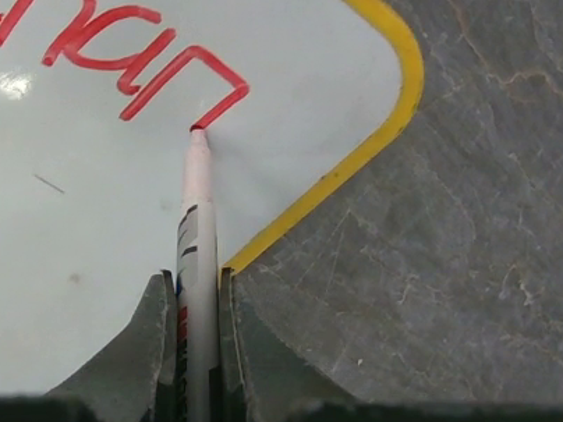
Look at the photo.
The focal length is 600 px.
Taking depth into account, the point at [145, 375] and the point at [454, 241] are 378 millimeters apart.
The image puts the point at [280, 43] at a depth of 159 millimeters.
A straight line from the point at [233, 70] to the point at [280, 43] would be 15 millimeters long.
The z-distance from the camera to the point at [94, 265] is 208 millimeters.
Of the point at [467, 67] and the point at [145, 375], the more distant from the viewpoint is the point at [467, 67].
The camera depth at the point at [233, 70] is 163 millimeters.
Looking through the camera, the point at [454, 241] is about 433 millimeters away.
